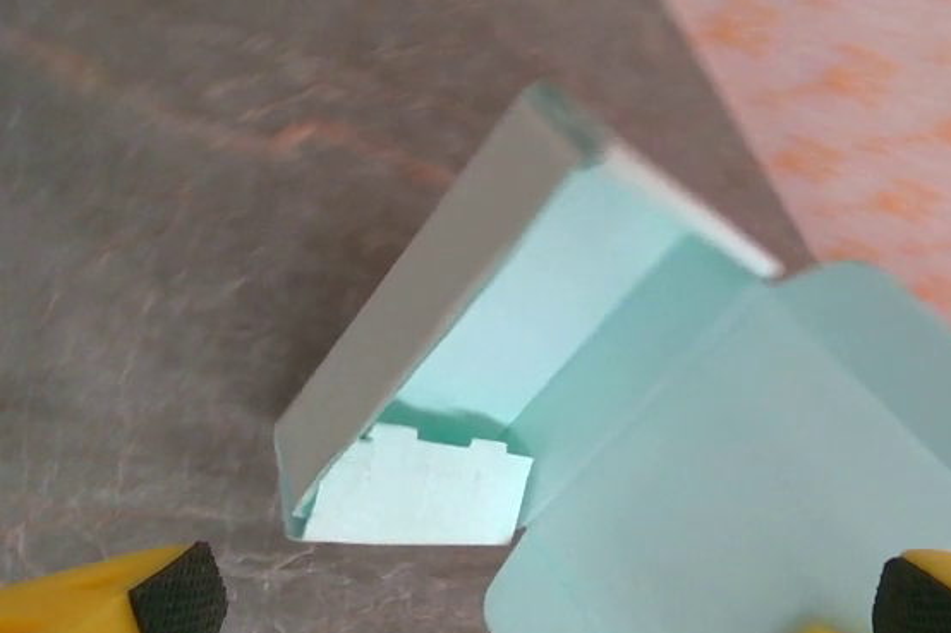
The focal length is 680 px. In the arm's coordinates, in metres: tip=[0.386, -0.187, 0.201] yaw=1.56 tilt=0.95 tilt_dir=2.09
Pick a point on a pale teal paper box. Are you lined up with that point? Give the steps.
Pale teal paper box: pixel (581, 367)
Spot straight below the gripper: (99, 434)
Error right in the image ≈ 0.148 m
Error up in the image ≈ 0.015 m
Image right, in the arm's axes = (cos(yaw), sin(yaw)) = (cos(1.56), sin(1.56)) = (0.011, 1.000)
Image up, in the arm's axes = (-sin(yaw), cos(yaw)) = (-1.000, 0.011)
Move = error right · image right + error up · image up = 0.148 · (0.011, 1.000) + 0.015 · (-1.000, 0.011) = (-0.013, 0.148) m
Goal = tip + move = (0.386, -0.187) + (-0.013, 0.148) = (0.373, -0.039) m
Distance to move = √((-0.013)² + 0.148²) = 0.149 m
Lined up (within 0.02 m)? 0.149 ≥ 0.02, so no
